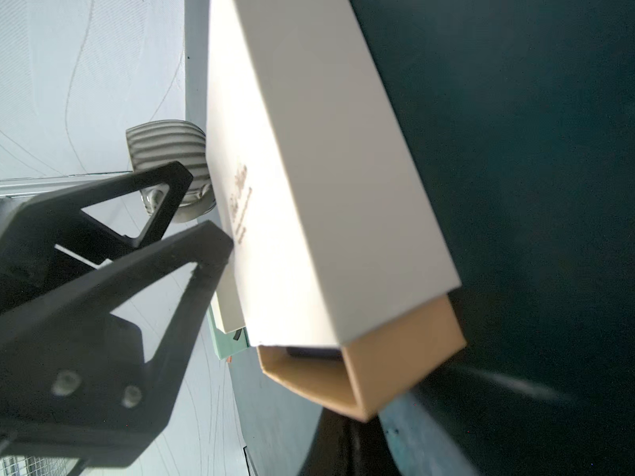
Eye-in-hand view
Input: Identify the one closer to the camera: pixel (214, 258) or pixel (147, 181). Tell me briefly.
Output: Going with pixel (214, 258).
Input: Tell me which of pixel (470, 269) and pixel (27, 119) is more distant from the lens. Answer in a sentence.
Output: The farther one is pixel (27, 119).
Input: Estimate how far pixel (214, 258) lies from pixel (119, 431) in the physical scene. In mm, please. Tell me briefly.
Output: Roughly 65 millimetres.
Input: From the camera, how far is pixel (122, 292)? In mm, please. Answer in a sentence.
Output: Its depth is about 98 millimetres.
